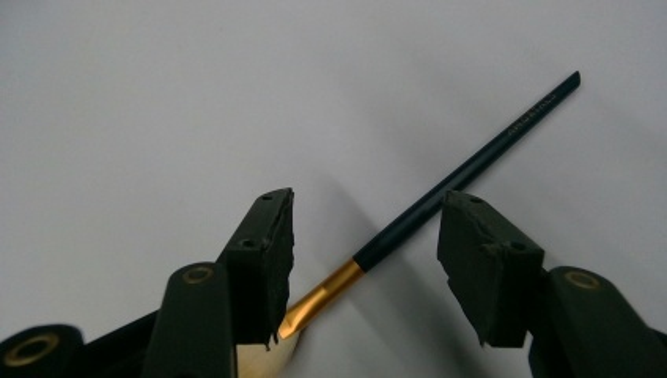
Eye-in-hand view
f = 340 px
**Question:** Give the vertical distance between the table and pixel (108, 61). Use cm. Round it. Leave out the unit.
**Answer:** 0

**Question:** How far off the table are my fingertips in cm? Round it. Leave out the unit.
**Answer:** 2

